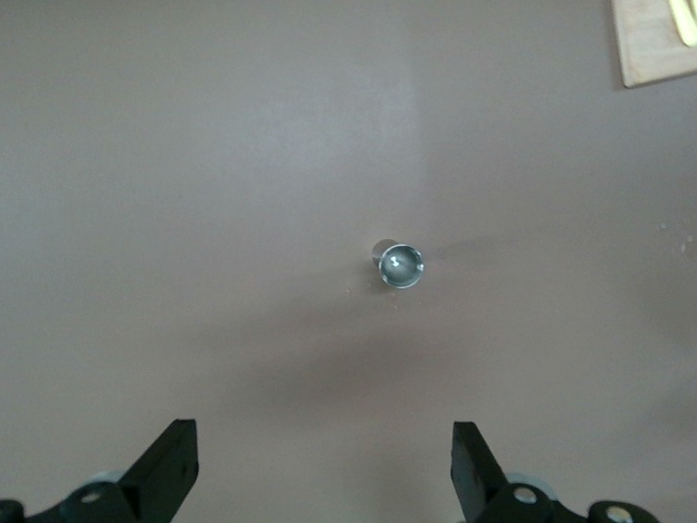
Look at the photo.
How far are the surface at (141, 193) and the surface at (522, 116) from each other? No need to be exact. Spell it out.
Fifty centimetres
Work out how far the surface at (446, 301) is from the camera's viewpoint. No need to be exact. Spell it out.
Fifty-nine centimetres
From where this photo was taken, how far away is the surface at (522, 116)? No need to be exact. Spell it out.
Fifty-six centimetres
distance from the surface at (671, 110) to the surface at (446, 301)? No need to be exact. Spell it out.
Forty centimetres
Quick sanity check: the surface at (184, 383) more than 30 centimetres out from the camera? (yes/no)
Yes
